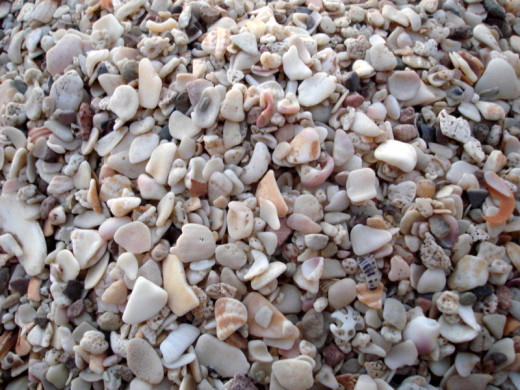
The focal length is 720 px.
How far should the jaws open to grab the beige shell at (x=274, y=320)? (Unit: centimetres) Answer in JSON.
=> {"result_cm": 1}
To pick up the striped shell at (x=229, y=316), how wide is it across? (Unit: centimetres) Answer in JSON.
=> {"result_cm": 1}
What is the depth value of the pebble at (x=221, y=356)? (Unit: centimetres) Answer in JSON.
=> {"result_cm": 23}
